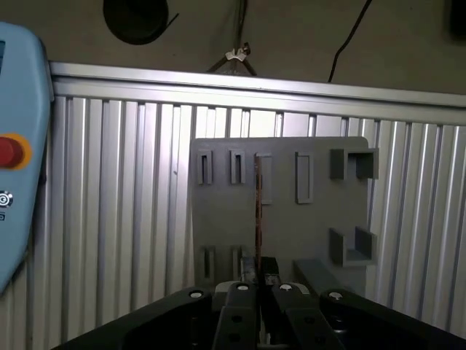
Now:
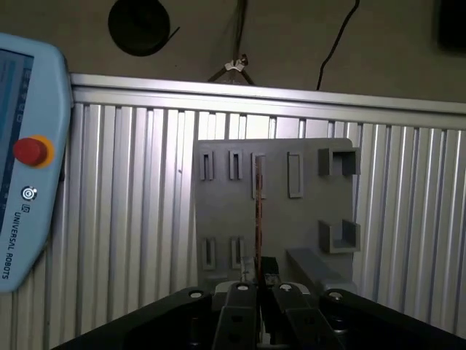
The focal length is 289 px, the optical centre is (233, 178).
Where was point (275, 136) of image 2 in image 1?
[282, 134]
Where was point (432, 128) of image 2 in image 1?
[457, 126]
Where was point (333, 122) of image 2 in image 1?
[346, 118]
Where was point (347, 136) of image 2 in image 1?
[362, 135]
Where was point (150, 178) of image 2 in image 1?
[142, 180]
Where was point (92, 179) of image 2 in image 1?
[77, 182]
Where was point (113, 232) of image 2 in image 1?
[102, 240]
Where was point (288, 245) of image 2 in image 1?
[295, 255]
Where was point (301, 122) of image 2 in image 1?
[311, 119]
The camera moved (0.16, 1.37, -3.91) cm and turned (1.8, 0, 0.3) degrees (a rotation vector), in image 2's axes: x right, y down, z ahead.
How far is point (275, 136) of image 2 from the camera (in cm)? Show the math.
Same point in image 1: (282, 134)
Lens distortion: small
Corrected for the turn = (282, 134) rotated by (-1.8, 0, -0.3) degrees = (282, 143)
Shift in x = 282 - 275 = 7 px, too small to triangulate
Depth by eye ~ 37.6 cm
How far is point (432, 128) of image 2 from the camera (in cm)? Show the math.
Same point in image 1: (457, 126)
Lens distortion: small
Corrected for the turn = (457, 126) rotated by (-1.8, 0, -0.3) degrees = (456, 134)
Shift in x = 456 - 432 = 24 px
Pixels from centre = 456 - 233 = 223 px
Depth = (focal length * move right - pixels from centre * move ahead) / shift = (289 * 0.16 - 223 * (-3.91)) / 24 = (46.24 - (-871.93)) / 24 = 918.17 / 24 = 38.3 cm
